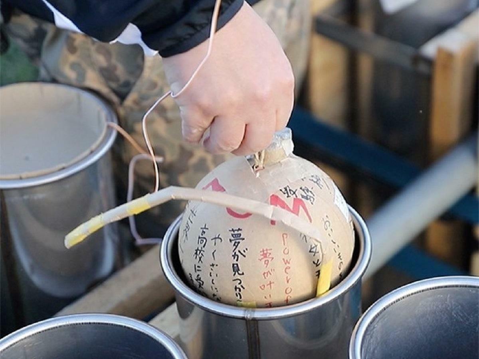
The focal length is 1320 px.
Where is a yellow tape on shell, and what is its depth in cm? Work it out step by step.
Position in the image: (325, 278)
Opposite edges: (319, 296), (329, 260)
Apparent span = √((329 - 319)² + (296 - 260)²) = 37 px
Real span ≈ 2.8 cm
Depth = focal length · real span / apparent span = 1320 · 2.8 / 37 = 99.9 cm
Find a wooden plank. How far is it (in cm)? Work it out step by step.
Position in the image: (129, 290)
Opposite edges: (56, 314), (164, 277)
Apparent span = √((164 - 56)² + (314 - 277)²) = 114 px
Real span ≈ 11.2 cm
Depth = focal length · real span / apparent span = 1320 · 11.2 / 114 = 129.7 cm
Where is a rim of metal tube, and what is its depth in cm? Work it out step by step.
Position in the image: (265, 312)
Opposite edges: (173, 286), (364, 272)
Apparent span = √((364 - 173)² + (286 - 272)²) = 192 px
Real span ≈ 14.6 cm
Depth = focal length · real span / apparent span = 1320 · 14.6 / 192 = 100.4 cm
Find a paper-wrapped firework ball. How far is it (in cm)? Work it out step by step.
Position in the image: (261, 241)
Opposite edges: (187, 279), (337, 189)
Apparent span = √((337 - 187)² + (279 - 189)²) = 175 px
Real span ≈ 13.3 cm
Depth = focal length · real span / apparent span = 1320 · 13.3 / 175 = 100.3 cm
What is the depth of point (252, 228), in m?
0.99
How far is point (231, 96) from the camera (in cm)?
97.6
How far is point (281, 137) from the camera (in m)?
1.02
